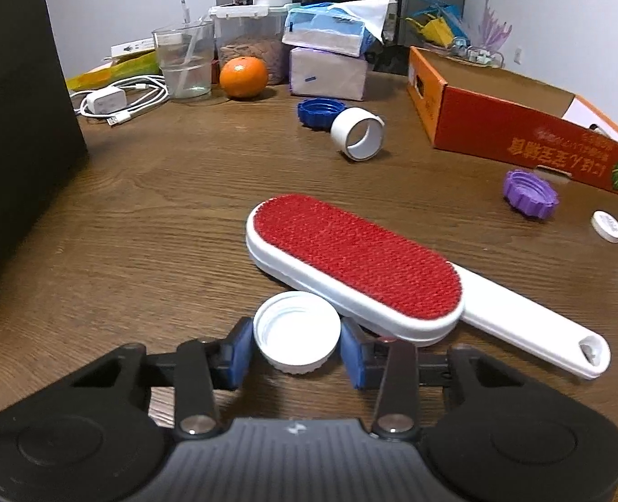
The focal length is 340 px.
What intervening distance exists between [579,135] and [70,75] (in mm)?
3730

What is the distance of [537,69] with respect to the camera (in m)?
1.224

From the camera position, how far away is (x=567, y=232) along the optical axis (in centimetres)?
24.5

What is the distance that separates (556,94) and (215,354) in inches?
25.48

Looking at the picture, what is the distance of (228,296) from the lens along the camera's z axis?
189 mm

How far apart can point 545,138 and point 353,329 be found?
32.7 cm

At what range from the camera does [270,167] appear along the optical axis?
0.948 ft

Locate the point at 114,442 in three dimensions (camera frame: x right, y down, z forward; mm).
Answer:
(-36, 36, 48)

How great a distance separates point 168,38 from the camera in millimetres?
340

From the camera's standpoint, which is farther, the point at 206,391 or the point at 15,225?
the point at 15,225

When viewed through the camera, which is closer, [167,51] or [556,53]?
[167,51]

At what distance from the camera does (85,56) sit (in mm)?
2255

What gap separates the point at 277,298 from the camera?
0.163 m

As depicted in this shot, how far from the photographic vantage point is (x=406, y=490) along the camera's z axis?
43 millimetres

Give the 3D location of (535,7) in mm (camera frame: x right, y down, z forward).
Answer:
(1195, -1249, 1110)

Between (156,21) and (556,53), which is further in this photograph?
(156,21)

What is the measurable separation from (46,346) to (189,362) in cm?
14.0
